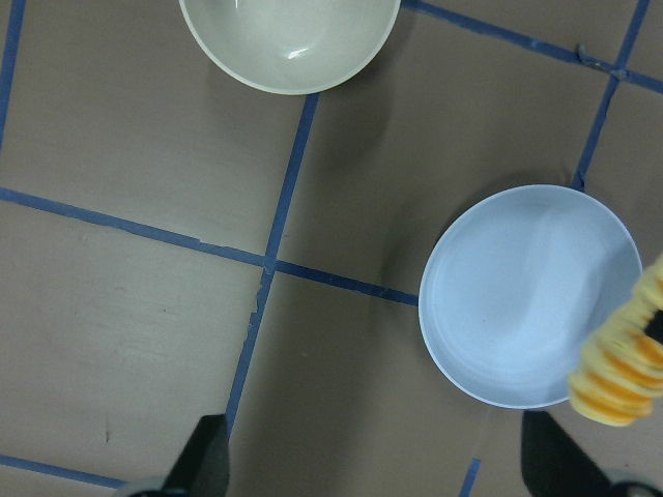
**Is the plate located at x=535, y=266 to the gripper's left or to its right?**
right

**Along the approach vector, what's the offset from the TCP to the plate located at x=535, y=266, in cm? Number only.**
28.4

